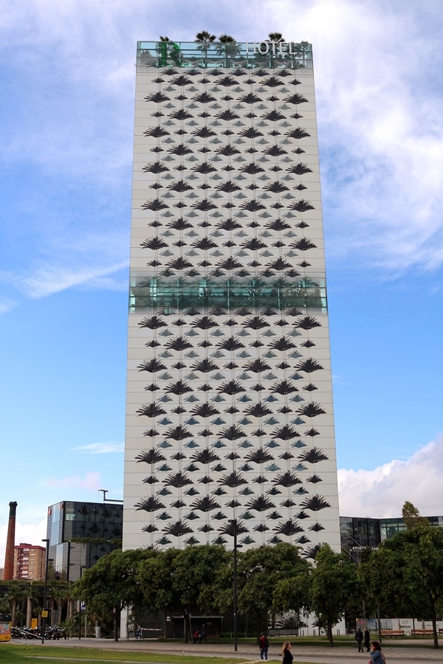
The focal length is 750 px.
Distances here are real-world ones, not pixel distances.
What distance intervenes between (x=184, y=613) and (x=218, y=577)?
9.23 m

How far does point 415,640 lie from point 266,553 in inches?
661

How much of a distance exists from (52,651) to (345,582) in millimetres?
21143

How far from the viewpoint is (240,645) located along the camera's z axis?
58531mm

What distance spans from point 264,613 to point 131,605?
60.7 feet

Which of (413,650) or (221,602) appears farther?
(221,602)

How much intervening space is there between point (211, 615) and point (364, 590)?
24.9 meters

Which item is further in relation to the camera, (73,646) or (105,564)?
(105,564)

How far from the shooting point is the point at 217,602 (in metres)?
61.1

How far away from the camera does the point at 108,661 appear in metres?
38.7

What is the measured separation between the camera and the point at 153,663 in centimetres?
3834

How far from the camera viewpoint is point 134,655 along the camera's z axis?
45938 mm

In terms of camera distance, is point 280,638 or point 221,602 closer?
point 221,602

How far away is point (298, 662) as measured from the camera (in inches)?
1494

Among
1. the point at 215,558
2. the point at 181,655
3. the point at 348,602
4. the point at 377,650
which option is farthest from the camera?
the point at 215,558

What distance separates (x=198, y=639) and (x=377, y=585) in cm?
2152

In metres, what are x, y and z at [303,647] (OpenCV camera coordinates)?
(6.02, 23.09, 54.66)

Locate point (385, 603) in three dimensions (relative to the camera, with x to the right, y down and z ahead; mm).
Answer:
(11851, 19628, 53906)

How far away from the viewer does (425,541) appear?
166 feet

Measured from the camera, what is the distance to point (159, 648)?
5672 cm

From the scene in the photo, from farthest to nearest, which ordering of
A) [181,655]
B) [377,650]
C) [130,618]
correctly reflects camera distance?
[130,618]
[181,655]
[377,650]

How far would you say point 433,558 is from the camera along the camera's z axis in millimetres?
49406

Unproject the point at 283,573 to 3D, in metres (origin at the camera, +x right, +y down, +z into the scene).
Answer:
(4.93, 19.33, 59.72)
